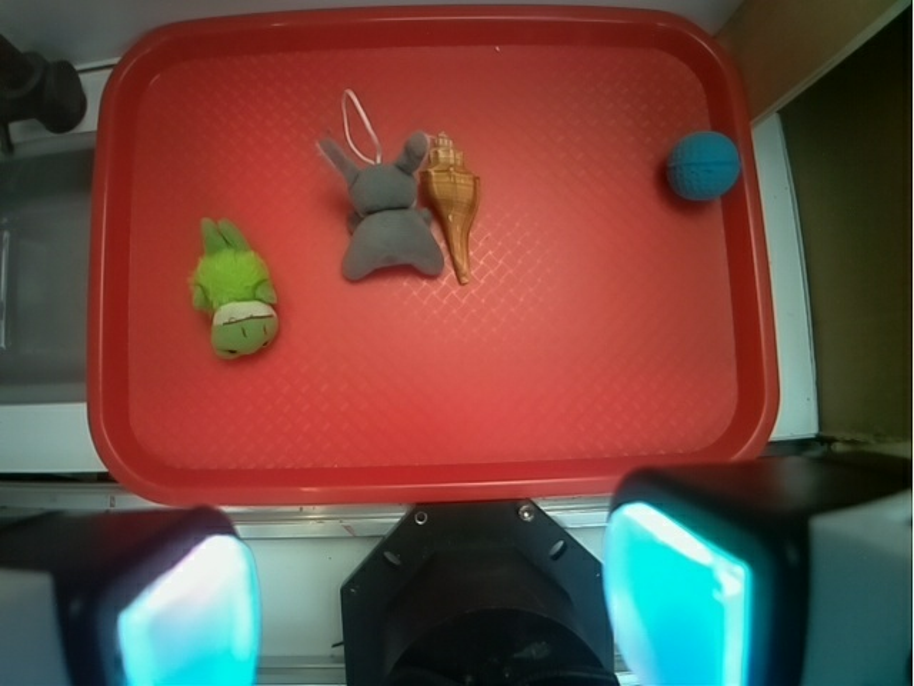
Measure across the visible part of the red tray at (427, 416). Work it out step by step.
Real size: about 41.1 cm
Edges: (91, 261), (764, 247)
Apparent size = sqrt((764 - 91)^2 + (261 - 247)^2) = 673 px
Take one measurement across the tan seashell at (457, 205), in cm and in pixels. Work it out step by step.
Real size: about 2.8 cm
Edges: (434, 216), (479, 197)
Apparent size = sqrt((479 - 434)^2 + (216 - 197)^2) = 49 px
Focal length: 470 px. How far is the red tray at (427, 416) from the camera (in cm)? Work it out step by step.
Depth = focal length * real size / apparent size = 470 * 41.1 / 673 = 28.7 cm
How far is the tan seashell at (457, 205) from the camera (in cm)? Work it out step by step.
Depth = focal length * real size / apparent size = 470 * 2.8 / 49 = 26.9 cm
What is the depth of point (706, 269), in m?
0.293
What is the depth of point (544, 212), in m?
0.293
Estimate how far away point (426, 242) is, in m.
0.263
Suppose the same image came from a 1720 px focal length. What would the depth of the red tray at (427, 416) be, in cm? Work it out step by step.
Depth = focal length * real size / apparent size = 1720 * 41.1 / 673 = 105.0 cm
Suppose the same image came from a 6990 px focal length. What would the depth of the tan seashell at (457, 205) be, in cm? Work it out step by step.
Depth = focal length * real size / apparent size = 6990 * 2.8 / 49 = 399.4 cm
